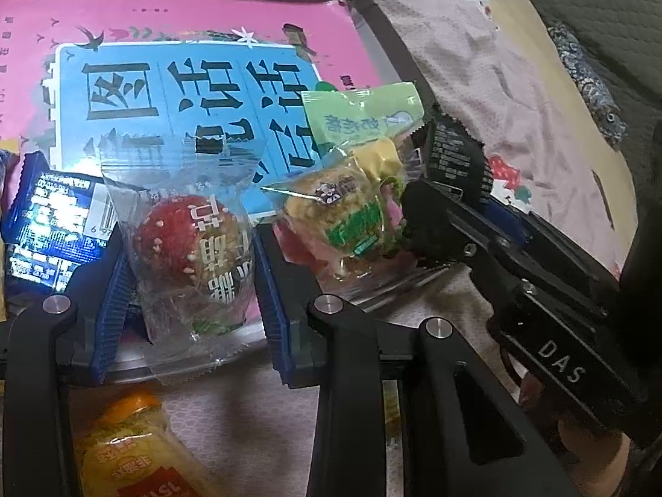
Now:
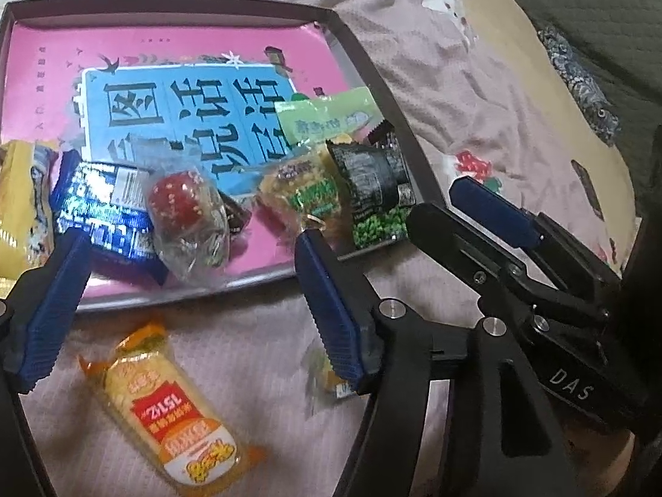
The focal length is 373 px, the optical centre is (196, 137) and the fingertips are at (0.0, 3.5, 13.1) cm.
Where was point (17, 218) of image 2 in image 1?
out of view
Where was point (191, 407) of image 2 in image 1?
[192, 494]
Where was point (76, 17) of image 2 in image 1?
out of view
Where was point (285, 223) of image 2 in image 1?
[321, 259]
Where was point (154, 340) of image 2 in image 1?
[146, 415]
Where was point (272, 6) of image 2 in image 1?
out of view
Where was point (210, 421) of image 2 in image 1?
out of view
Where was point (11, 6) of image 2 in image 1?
out of view
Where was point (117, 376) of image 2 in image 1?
[97, 461]
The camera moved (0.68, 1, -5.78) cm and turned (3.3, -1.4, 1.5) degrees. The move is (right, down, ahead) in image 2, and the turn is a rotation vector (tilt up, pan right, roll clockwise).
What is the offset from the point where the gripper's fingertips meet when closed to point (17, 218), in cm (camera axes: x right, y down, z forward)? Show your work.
In image 1: out of view, so can't triangulate
Depth ≈ 14.8 cm
Right of the camera ≈ -7.9 cm
Down from the camera ≈ 3.6 cm
Offset = (right, down, depth) - fingertips = (-7.9, 3.6, 14.8) - (0.0, 3.5, 13.1) = (-7.9, 0.1, 1.7) cm
Between the fingers? no
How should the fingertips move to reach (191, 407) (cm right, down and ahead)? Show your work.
In image 1: (192, 494)
Lens distortion: too large to triangulate
Depth ≈ 13.9 cm
Right of the camera ≈ -0.2 cm
Down from the camera ≈ 12.5 cm
Offset = (right, down, depth) - fingertips = (-0.2, 12.5, 13.9) - (0.0, 3.5, 13.1) = (-0.2, 9.0, 0.8) cm
Between the fingers? no
